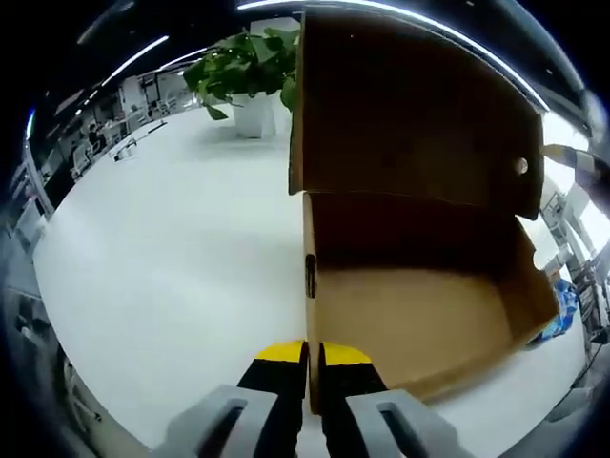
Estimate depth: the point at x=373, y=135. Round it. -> 15 centimeters
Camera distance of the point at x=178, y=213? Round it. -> 26 centimeters
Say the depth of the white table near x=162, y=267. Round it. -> 20 centimeters
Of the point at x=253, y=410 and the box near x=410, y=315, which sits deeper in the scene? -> the box near x=410, y=315
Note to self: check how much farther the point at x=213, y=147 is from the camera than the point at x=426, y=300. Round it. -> 22 centimeters
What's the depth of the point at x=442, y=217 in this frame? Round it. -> 19 centimeters
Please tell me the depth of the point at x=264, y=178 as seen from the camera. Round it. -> 32 centimeters
